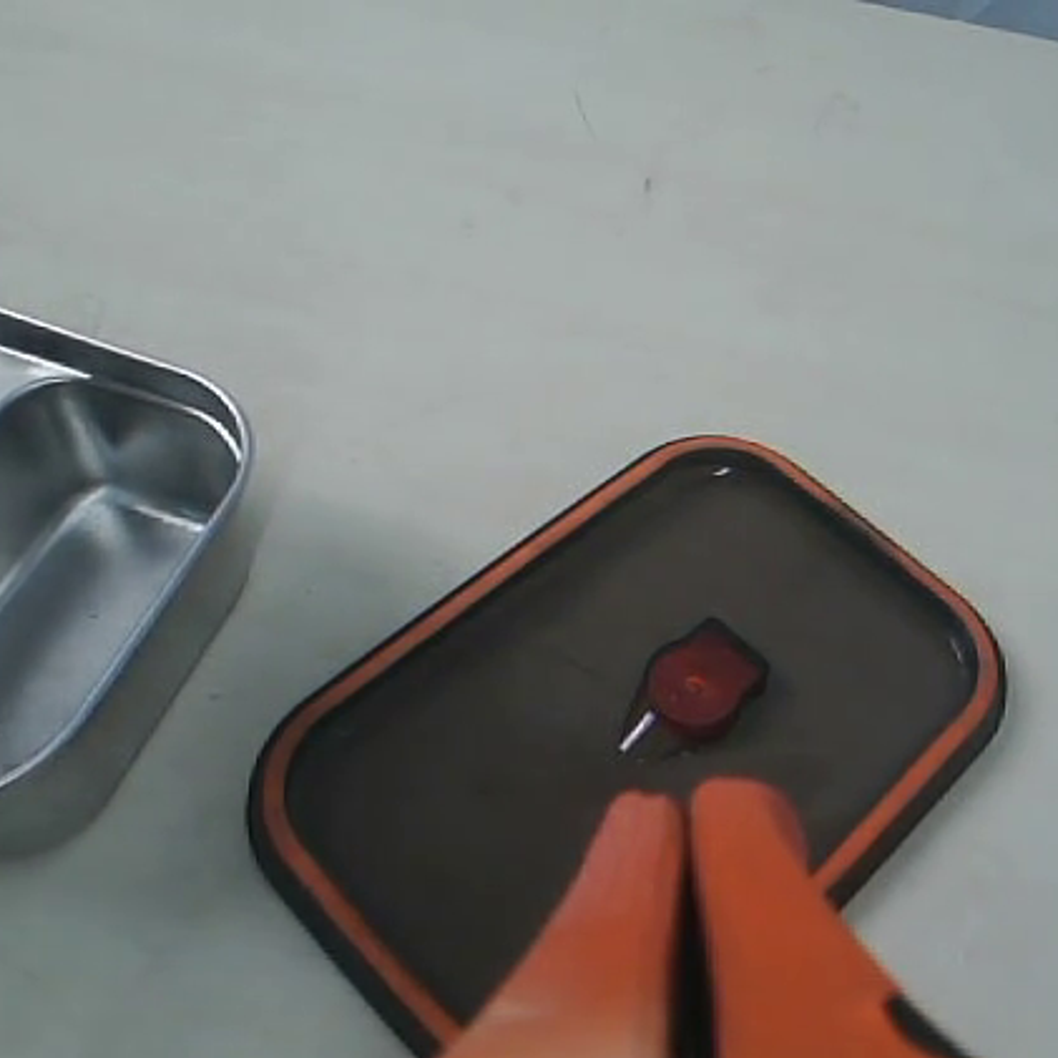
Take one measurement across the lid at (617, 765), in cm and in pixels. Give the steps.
Actual size ≈ 22.0 cm
Endpoints: (341, 965), (908, 557)
Apparent size = sqrt((908 - 341)^2 + (965 - 557)^2) = 699 px
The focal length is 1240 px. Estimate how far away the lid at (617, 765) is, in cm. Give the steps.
Depth = focal length * actual size / apparent size = 1240 * 22.0 / 699 = 39.0 cm
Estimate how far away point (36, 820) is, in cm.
32.3
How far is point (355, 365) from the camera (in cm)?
46.3
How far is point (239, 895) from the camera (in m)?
0.34
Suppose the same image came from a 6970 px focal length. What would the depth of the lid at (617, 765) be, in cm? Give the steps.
Depth = focal length * actual size / apparent size = 6970 * 22.0 / 699 = 219.4 cm
